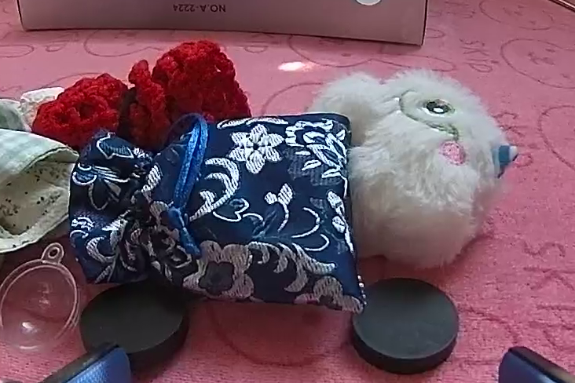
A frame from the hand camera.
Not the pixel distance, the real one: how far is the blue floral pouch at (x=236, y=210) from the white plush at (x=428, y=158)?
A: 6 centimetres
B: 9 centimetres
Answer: A: 6 centimetres
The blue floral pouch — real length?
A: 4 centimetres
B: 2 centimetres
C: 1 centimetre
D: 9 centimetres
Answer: D: 9 centimetres
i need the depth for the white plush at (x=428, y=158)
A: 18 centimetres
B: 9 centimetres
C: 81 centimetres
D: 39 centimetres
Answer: A: 18 centimetres
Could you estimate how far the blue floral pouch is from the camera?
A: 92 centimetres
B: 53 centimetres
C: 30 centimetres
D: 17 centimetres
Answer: D: 17 centimetres
